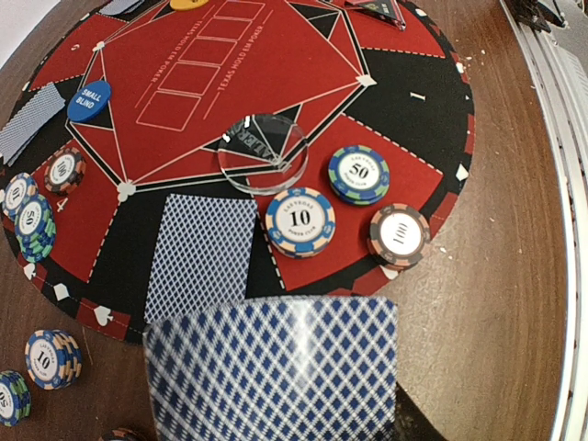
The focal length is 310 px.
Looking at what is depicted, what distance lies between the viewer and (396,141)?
0.21 meters

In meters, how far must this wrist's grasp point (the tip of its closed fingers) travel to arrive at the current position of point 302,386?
0.04

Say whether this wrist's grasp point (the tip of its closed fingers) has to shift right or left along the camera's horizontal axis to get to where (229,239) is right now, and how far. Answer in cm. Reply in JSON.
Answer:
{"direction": "left", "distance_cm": 4.5}

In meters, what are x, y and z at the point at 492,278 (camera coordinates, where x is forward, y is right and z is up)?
(0.186, 0.133, -0.034)

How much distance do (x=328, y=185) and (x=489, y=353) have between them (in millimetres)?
158

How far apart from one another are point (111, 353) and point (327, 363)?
0.17 metres

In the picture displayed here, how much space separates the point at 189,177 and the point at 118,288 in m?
0.09

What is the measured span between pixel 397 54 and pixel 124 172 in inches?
10.01

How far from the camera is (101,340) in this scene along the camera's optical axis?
0.540 ft

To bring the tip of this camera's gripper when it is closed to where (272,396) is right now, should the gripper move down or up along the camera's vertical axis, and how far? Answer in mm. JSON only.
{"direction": "up", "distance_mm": 18}

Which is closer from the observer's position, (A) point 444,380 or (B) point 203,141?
(A) point 444,380

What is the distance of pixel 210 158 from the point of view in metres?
0.20

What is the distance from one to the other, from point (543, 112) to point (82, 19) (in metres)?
0.57

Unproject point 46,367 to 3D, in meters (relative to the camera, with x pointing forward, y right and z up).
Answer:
(0.140, -0.166, -0.089)

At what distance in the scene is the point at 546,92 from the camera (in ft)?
0.83

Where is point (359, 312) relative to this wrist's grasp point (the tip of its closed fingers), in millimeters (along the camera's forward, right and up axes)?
(-28, 11, 35)

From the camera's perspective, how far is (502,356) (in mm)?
169

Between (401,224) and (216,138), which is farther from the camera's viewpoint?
(216,138)

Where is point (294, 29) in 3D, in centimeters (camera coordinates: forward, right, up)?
(25.3, -0.7, 19.0)

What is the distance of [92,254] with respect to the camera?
0.18m

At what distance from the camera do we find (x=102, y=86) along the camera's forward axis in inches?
8.80

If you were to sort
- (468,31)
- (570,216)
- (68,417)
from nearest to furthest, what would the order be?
(68,417) → (570,216) → (468,31)

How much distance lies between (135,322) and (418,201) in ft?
0.66

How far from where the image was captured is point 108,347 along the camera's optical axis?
16.3 cm

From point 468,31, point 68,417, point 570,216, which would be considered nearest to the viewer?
point 68,417

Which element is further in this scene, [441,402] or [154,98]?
[154,98]

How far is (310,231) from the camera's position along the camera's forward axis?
0.575 feet
